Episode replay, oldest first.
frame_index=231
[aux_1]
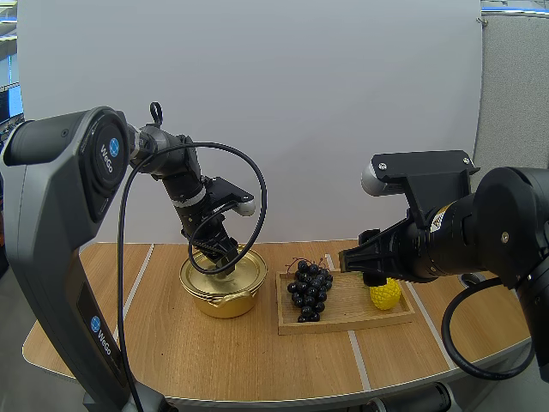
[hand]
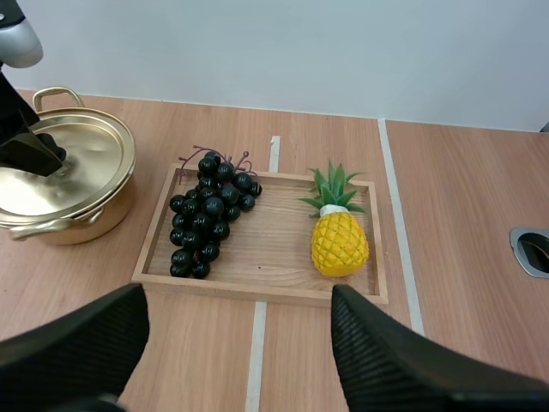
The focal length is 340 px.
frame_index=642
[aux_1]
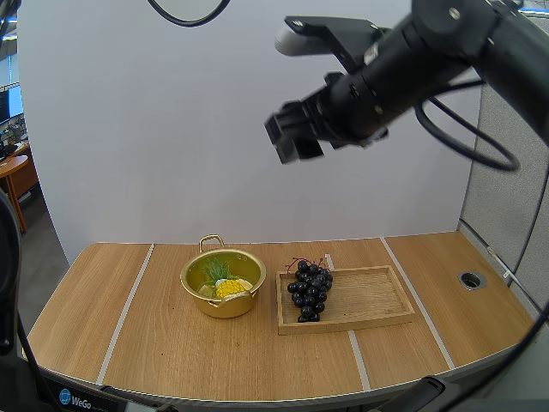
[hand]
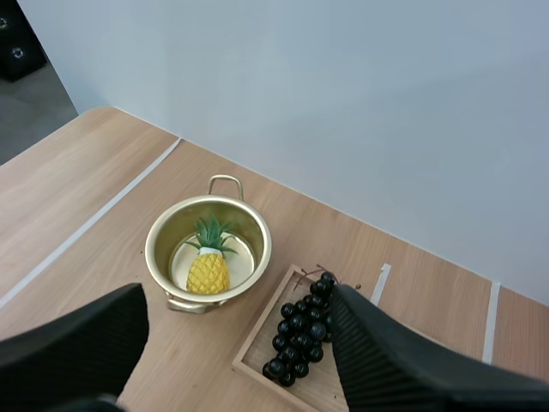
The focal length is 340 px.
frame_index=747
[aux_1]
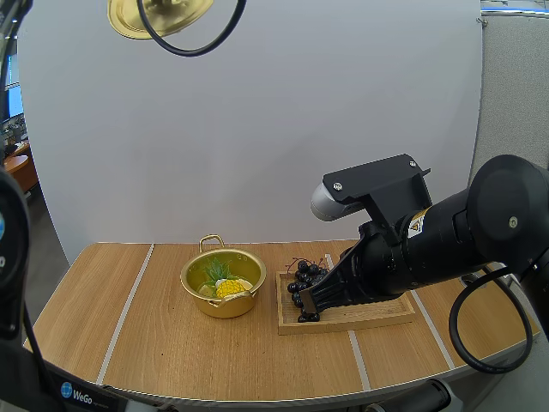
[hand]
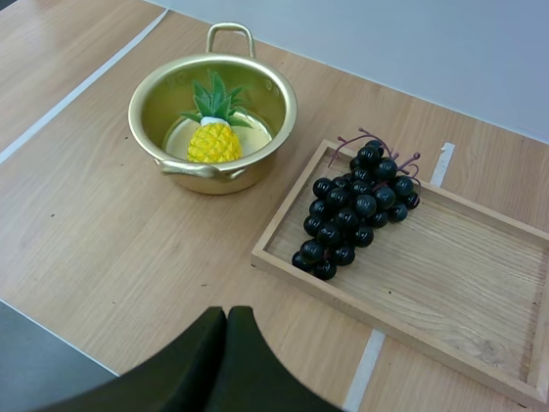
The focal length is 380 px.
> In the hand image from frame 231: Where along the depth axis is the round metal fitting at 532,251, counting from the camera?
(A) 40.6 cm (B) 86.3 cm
A
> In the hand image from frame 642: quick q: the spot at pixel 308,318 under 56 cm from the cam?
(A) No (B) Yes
B
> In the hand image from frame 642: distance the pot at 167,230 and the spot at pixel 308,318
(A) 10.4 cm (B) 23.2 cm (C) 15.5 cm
B
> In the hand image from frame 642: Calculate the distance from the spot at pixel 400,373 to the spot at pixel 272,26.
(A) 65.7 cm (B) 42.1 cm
B
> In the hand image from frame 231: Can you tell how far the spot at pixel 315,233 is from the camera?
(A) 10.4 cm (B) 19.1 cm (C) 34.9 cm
C
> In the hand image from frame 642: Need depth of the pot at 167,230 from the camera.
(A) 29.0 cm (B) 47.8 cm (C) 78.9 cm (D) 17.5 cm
B
